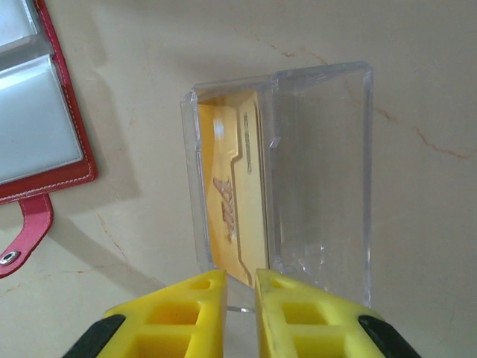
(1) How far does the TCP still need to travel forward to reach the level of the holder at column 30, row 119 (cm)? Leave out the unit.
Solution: 9.7
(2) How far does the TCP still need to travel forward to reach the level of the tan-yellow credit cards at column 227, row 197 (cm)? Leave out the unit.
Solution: 5.4
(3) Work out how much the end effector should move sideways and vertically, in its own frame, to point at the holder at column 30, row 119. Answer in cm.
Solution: left by 12.3 / up by 2.7
